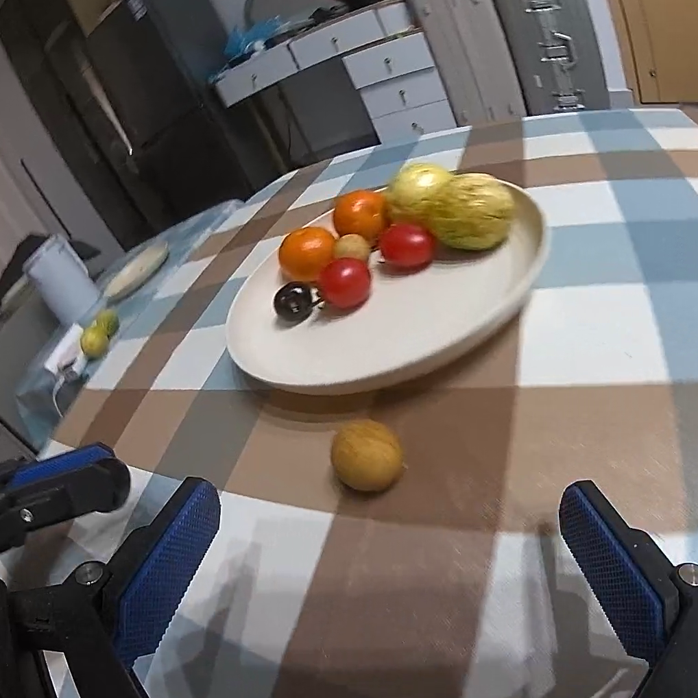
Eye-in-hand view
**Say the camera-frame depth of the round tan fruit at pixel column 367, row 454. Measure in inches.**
6.1 in.

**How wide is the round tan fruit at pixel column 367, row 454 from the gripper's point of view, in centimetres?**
2.9 cm.

